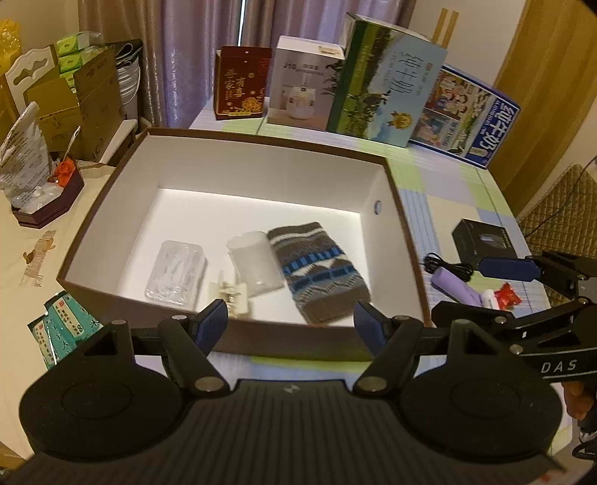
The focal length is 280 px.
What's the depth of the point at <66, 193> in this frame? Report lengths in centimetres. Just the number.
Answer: 66.8
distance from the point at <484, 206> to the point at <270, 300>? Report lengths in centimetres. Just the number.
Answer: 54.5
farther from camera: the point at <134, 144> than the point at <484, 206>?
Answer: No
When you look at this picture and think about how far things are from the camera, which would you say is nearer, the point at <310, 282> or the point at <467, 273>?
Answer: point at <310, 282>
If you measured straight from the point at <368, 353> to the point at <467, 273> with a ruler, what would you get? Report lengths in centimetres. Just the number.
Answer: 24.8
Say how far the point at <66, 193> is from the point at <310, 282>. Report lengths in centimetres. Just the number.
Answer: 84.0
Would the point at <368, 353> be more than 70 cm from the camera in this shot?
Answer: No
